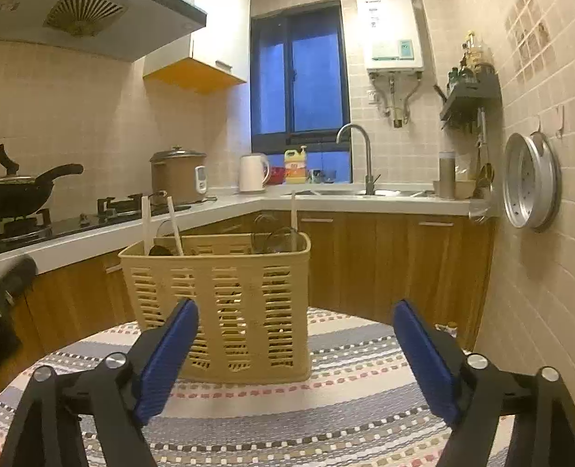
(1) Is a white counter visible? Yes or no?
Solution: yes
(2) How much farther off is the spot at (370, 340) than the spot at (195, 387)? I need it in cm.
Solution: 7.3 centimeters
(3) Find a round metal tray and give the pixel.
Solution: (529, 181)
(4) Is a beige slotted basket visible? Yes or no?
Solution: yes
